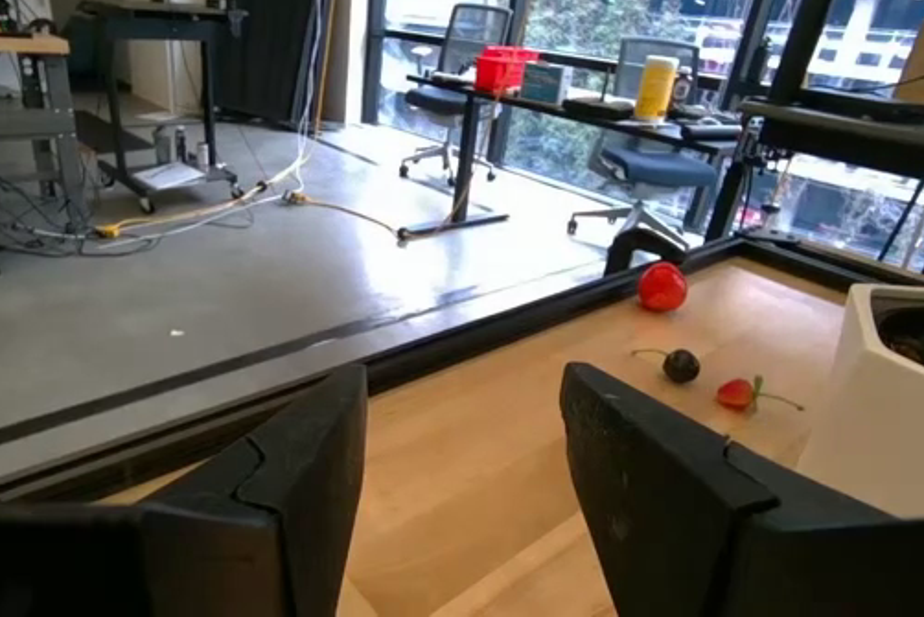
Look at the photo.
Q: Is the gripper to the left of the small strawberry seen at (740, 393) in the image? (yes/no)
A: Yes.
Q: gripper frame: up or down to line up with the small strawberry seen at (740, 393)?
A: Down.
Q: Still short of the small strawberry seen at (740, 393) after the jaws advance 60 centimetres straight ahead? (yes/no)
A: No.
